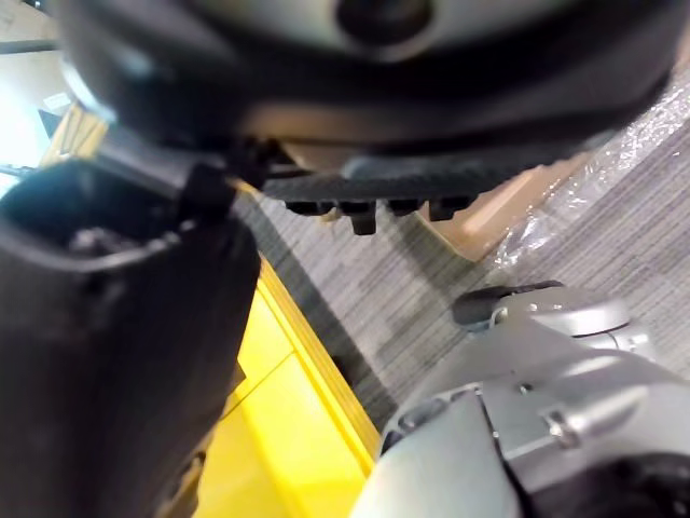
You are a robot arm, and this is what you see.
Operator: Guess how far the surface at (667, 94) is from the lens.
Robot: Approx. 49.3 centimeters.
Operator: What's the range from the camera to the surface at (416, 432)?
Robot: Approx. 6.3 centimeters.
Operator: What's the straight distance from the surface at (416, 432) over to the surface at (667, 94)?
Robot: Approx. 70.9 centimeters.
Operator: What's the depth to the surface at (473, 494)?
Robot: Approx. 5.0 centimeters.
